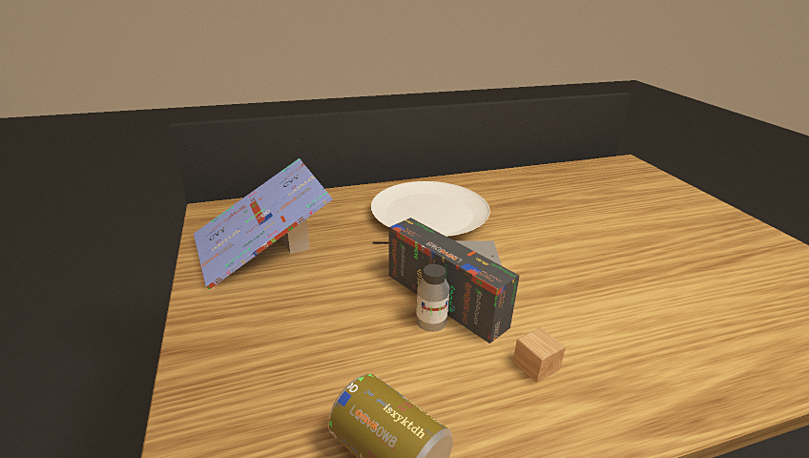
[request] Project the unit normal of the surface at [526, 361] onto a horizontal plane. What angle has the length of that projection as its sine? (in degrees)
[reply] 90 degrees.
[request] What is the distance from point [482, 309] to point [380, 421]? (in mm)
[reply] 233 mm.
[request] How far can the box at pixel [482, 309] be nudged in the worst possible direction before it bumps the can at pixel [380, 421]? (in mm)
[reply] 175 mm.
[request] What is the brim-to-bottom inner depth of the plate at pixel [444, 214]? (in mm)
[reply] 15 mm.
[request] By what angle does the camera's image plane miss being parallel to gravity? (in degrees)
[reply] 30 degrees.
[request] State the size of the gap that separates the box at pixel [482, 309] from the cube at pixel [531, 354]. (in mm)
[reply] 41 mm.
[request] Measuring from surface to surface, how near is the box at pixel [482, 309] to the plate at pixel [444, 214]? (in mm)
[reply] 67 mm.
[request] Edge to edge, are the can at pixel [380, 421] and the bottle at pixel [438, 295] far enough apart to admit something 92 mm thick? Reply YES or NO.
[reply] YES.
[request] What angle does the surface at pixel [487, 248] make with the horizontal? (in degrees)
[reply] 0 degrees.
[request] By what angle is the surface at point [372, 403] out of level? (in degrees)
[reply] 10 degrees.
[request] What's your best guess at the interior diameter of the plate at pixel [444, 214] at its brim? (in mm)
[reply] 236 mm.
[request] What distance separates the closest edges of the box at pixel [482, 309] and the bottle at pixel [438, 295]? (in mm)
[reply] 4 mm.
